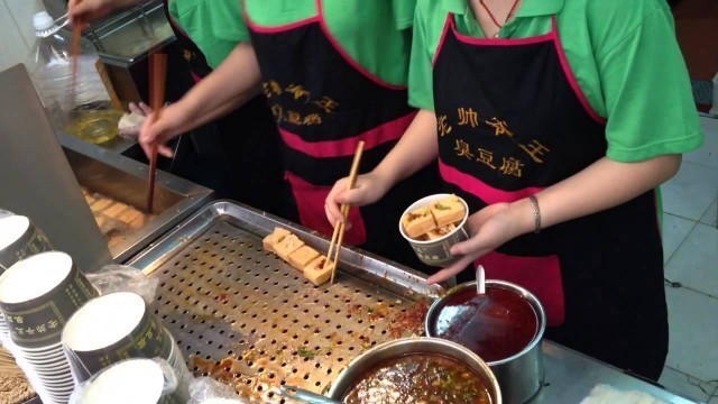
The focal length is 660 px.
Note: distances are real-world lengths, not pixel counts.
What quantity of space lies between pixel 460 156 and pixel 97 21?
190 cm

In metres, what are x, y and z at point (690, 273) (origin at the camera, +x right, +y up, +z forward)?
(1.33, -0.29, 2.66)

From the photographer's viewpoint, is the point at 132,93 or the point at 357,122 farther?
the point at 132,93

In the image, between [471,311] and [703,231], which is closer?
[471,311]

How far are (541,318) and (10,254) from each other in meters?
0.84

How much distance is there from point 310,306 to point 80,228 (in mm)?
551

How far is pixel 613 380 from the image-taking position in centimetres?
102

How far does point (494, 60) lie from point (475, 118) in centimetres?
13

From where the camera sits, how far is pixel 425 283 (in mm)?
1254

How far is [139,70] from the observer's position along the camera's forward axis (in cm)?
254

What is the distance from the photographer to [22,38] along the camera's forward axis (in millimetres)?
2975

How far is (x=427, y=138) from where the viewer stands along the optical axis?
1.54 meters

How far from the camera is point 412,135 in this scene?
1.56 m

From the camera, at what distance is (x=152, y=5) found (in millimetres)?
2879

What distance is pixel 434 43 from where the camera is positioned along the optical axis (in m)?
1.38

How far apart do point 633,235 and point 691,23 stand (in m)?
3.14

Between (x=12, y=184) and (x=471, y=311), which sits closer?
(x=471, y=311)

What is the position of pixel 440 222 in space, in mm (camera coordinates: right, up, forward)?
(144, -37, 1173)

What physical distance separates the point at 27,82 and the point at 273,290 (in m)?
0.62

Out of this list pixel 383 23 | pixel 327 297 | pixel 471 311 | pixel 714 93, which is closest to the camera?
pixel 471 311

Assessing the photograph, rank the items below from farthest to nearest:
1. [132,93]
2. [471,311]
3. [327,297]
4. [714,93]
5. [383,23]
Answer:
[714,93], [132,93], [383,23], [327,297], [471,311]

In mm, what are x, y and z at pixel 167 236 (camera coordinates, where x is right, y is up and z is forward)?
(-450, -81, 1562)

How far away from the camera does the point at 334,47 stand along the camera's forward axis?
1.58 meters
